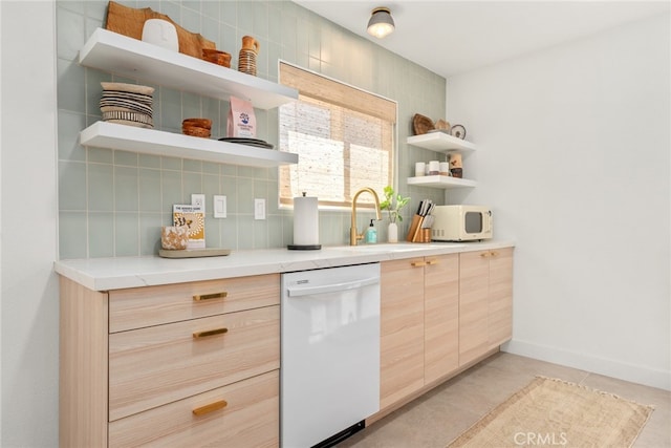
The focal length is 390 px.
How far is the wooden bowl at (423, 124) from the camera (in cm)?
326.6
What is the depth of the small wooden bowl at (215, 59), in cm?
179.2
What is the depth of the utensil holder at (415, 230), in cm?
306.6
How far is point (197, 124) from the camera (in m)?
1.74
